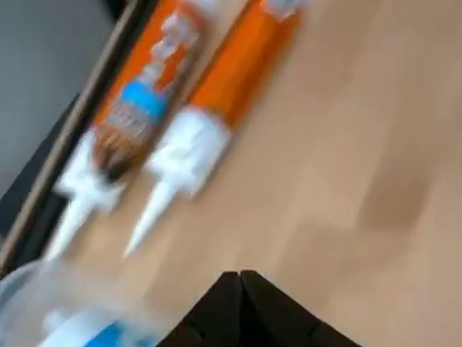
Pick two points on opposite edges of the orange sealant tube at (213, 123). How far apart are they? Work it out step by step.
Actual size ≈ 4.3 cm
Opposite edges: (186, 107), (231, 134)
Apparent size = √((231 - 186)² + (134 - 107)²) = 52 px
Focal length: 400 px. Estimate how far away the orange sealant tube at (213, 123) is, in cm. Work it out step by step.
Distance = focal length × actual size / apparent size = 400 × 4.3 / 52 = 33.1 cm
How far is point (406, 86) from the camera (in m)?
0.352
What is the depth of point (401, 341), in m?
0.309
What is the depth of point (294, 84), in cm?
36.0
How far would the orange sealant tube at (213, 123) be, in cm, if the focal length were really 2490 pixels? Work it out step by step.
Distance = focal length × actual size / apparent size = 2490 × 4.3 / 52 = 205.9 cm
